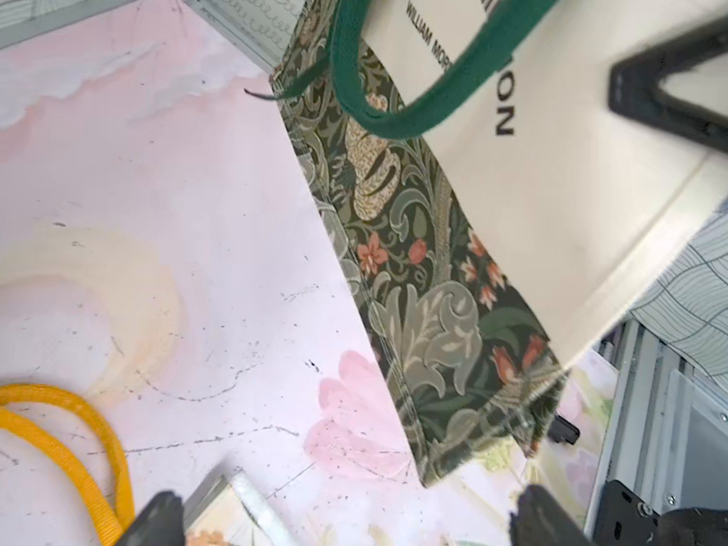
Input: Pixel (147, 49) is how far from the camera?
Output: approx. 0.585 m
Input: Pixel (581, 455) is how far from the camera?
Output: approx. 0.547 m
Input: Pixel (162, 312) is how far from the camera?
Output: approx. 0.446 m
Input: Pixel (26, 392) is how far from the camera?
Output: approx. 0.368 m
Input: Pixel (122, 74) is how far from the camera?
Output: approx. 0.554 m
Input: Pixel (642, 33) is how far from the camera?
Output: approx. 0.170 m
